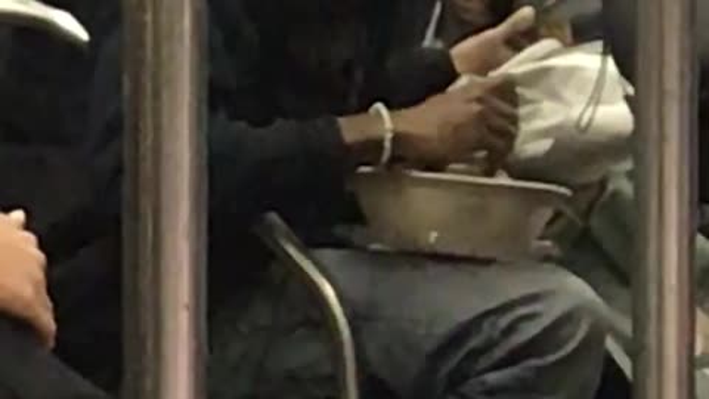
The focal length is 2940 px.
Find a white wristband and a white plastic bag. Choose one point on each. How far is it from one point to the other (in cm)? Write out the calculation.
White wristband: at (387, 132), depth ≈ 354.8 cm
White plastic bag: at (569, 114), depth ≈ 387.1 cm
Difference in the image plane ≈ 24.5 cm
Depth difference = 387.1 - 354.8 = 32.3 cm
Total distance = √(difference in the image plane² + depth difference²) = √(24.5² + 32.3²) = 40.5 cm
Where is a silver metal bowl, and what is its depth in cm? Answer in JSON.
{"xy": [455, 213], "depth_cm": 358.7}
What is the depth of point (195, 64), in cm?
231.5
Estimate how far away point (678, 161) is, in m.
2.364
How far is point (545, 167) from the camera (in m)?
3.858
